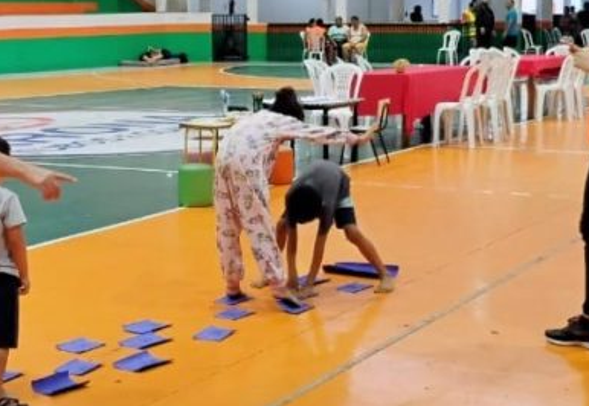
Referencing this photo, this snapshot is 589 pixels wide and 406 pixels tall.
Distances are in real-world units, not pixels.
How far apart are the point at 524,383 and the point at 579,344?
2.33 ft

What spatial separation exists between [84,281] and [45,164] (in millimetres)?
6035

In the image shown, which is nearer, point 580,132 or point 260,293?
point 260,293

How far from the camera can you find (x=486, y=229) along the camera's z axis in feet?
31.3

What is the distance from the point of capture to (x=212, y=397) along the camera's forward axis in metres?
5.47

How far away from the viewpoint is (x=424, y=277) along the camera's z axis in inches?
312

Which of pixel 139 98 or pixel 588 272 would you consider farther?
pixel 139 98

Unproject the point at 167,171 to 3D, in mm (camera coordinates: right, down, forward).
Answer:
(-1309, -321, 12917)

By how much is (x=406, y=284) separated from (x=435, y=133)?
7643mm

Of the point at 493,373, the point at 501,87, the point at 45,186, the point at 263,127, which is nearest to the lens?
the point at 45,186

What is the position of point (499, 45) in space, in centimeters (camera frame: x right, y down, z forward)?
(541, -418, 3384)

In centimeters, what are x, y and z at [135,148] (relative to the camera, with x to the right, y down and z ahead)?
(-191, -65, 1503)

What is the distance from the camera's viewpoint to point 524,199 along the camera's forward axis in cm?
1101

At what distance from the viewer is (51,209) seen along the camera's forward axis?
1054 centimetres

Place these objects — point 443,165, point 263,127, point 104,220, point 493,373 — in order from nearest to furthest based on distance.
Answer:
1. point 493,373
2. point 263,127
3. point 104,220
4. point 443,165

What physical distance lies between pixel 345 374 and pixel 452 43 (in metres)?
24.6

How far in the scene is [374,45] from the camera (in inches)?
1408

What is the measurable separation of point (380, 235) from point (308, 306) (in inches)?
91.5

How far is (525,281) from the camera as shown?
307 inches

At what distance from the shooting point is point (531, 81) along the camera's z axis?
59.9ft

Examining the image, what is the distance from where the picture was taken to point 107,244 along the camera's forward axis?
29.5 ft

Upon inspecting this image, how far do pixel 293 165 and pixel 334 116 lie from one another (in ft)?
6.18

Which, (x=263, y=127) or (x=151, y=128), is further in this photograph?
(x=151, y=128)
